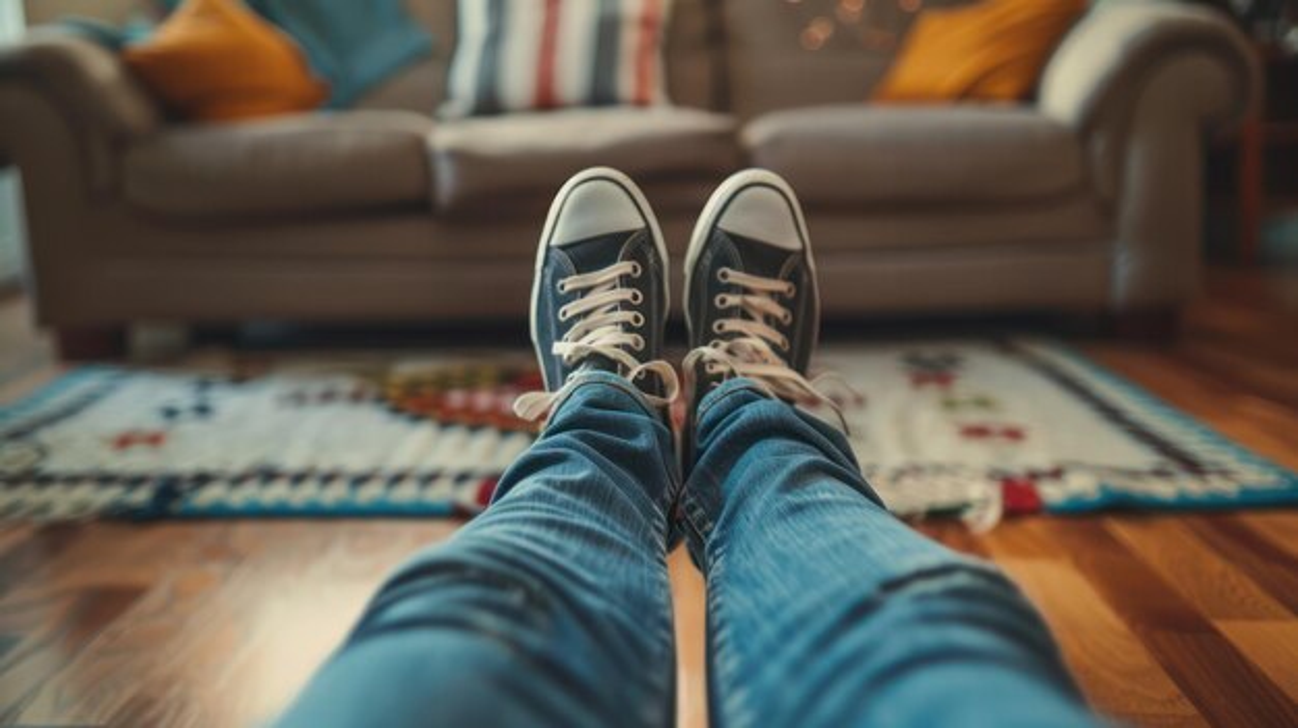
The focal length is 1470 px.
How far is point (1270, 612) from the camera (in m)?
0.99
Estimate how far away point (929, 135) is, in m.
1.56
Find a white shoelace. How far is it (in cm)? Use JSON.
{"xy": [757, 343], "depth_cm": 103.4}
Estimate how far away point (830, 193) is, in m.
1.58
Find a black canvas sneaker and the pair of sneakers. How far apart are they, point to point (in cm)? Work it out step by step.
Black canvas sneaker: at (751, 293), depth ~ 112.1 cm
Pair of sneakers: at (635, 293), depth ~ 107.9 cm
Gap across the image ~ 8.8 cm
Depth gap = 112.1 - 107.9 = 4.2 cm
Total distance = sqrt(gap across the image**2 + depth gap**2) = sqrt(8.8**2 + 4.2**2) = 9.8 cm
